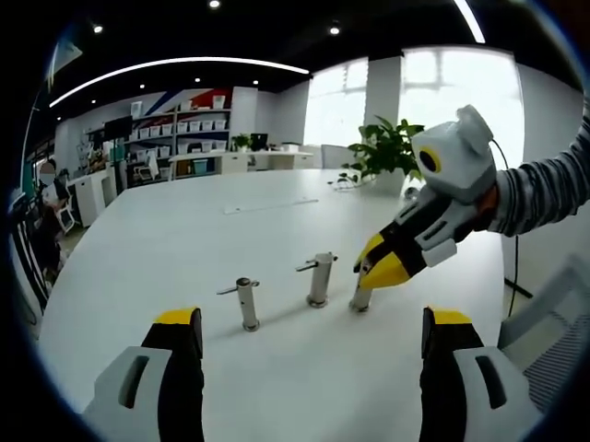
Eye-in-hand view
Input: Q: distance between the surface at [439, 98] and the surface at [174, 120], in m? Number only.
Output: 5.283
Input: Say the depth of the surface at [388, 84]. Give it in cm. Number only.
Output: 215.0
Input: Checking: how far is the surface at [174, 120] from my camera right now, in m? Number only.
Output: 3.407
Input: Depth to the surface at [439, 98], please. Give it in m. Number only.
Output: 1.673
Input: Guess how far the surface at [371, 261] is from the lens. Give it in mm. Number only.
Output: 191
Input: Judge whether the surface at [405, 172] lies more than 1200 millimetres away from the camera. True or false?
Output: False.
